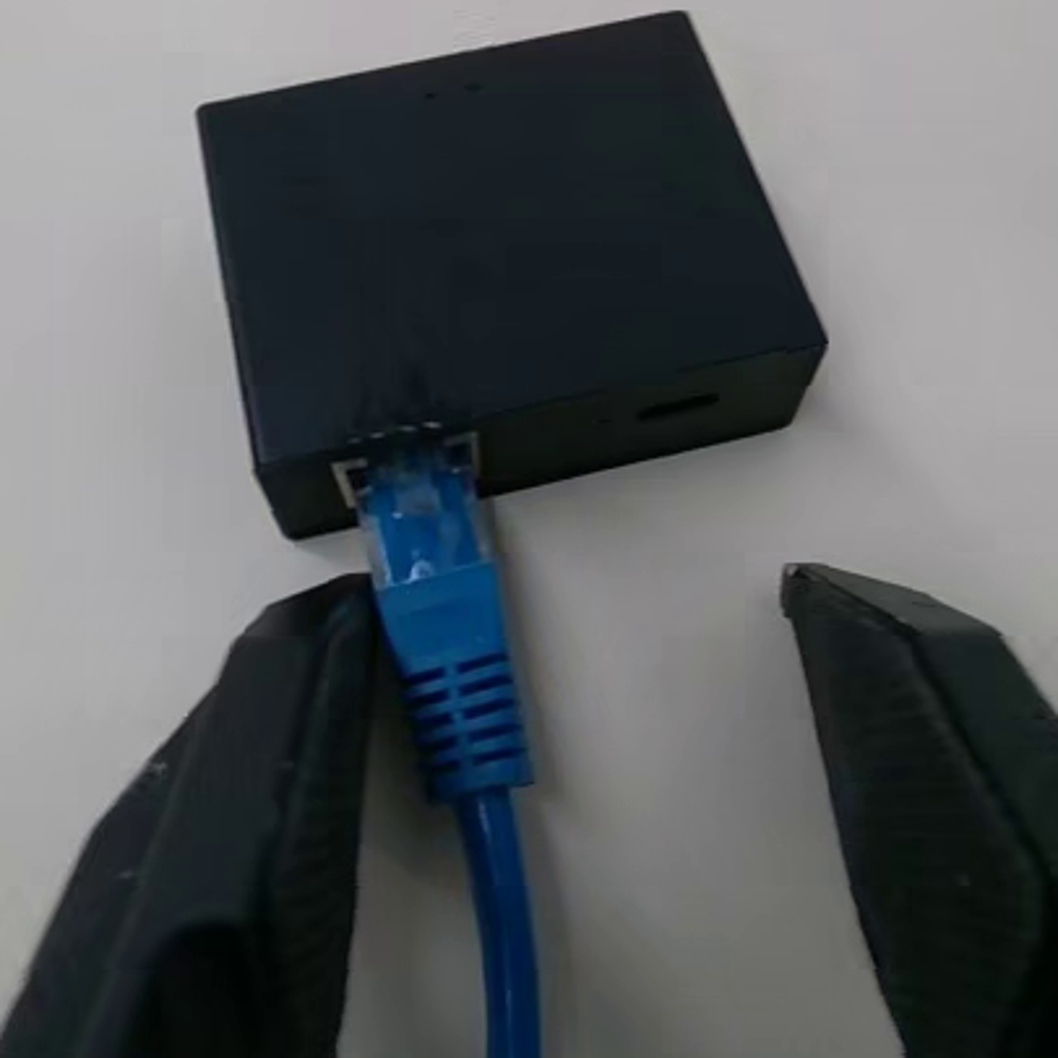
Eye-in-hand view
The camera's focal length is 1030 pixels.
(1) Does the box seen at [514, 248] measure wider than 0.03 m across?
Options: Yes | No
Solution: Yes
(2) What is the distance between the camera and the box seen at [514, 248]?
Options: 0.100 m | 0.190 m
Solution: 0.100 m
